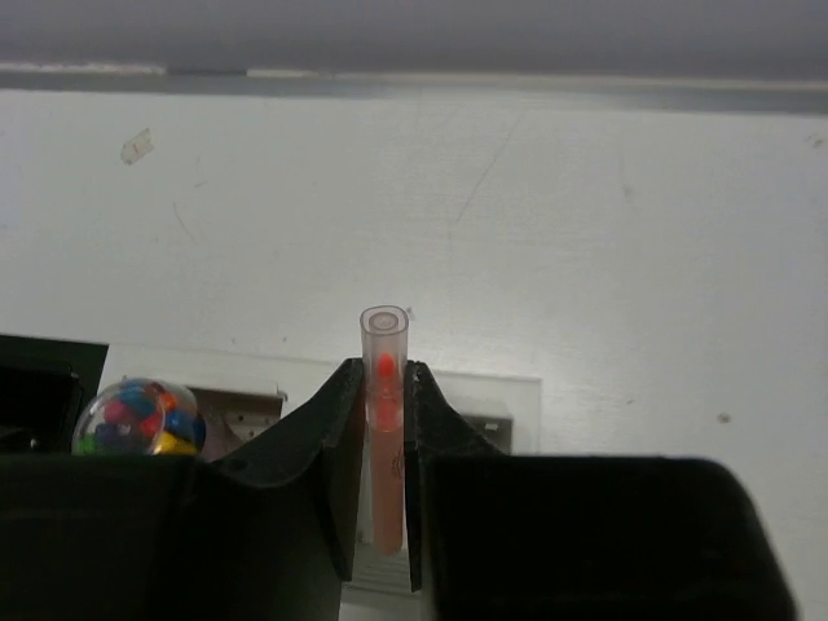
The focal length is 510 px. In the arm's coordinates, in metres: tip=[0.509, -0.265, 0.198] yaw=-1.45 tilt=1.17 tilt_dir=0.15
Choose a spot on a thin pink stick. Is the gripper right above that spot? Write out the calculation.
Thin pink stick: at (383, 427)
Going straight down, the gripper lands at: (385, 372)
Gap right in the image ≈ -0.001 m
Gap up in the image ≈ -0.016 m
Image right, in the arm's axes = (cos(yaw), sin(yaw)) = (cos(-1.45), sin(-1.45)) = (0.121, -0.993)
Image up, in the arm's axes = (-sin(yaw), cos(yaw)) = (0.993, 0.121)
Move = gap right × image right + gap up × image up = -0.001 × (0.121, -0.993) + (-0.016) × (0.993, 0.121) = (-0.016, -0.001) m
New position = tip + move = (0.509, -0.265) + (-0.016, -0.001) = (0.493, -0.266) m
Distance to move = √((-0.016)² + (-0.001)²) = 0.016 m
Lined up (within 0.02 m)? 0.016 < 0.02, so yes
